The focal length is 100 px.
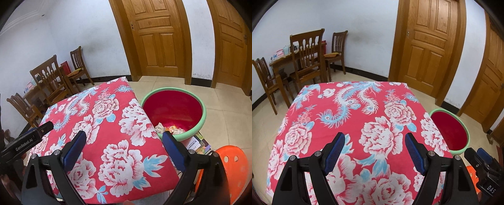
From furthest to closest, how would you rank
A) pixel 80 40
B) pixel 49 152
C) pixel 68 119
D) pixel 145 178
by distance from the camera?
pixel 80 40 > pixel 68 119 > pixel 49 152 > pixel 145 178

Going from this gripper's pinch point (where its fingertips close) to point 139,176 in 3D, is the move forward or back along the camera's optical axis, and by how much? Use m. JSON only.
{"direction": "forward", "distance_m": 0.027}

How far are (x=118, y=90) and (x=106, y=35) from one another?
1358 millimetres

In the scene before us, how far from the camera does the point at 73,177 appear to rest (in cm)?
17.1

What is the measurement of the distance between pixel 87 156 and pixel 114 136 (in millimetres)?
97

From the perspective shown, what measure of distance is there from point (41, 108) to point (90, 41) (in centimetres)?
145.3

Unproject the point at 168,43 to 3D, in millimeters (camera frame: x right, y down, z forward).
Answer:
(646, -907, 1137)

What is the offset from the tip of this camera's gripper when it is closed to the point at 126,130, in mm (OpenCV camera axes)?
(3, 34, 132)

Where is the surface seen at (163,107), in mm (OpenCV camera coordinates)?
(180, 13, 437)

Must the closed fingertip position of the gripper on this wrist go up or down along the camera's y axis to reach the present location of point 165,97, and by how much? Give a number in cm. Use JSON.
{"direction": "up", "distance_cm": 6.9}

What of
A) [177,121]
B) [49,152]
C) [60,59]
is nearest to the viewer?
[49,152]

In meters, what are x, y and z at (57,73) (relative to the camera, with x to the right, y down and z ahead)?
(-0.929, -0.423, 1.042)

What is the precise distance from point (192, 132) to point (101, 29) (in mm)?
1724

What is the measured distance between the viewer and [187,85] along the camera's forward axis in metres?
1.197

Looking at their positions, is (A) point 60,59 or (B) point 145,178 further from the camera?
(A) point 60,59

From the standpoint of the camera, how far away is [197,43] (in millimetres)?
768

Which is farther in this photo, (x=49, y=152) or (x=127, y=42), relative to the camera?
(x=127, y=42)

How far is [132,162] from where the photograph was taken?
185 mm

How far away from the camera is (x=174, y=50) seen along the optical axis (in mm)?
1161

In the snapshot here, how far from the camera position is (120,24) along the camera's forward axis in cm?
104.7

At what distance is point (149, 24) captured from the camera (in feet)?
3.433

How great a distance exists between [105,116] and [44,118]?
1.513ft

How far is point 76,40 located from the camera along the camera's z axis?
1.509 metres

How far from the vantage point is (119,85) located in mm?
475

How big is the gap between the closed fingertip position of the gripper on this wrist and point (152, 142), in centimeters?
11.6

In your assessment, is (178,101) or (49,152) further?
(178,101)

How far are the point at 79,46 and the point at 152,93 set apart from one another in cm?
188.6
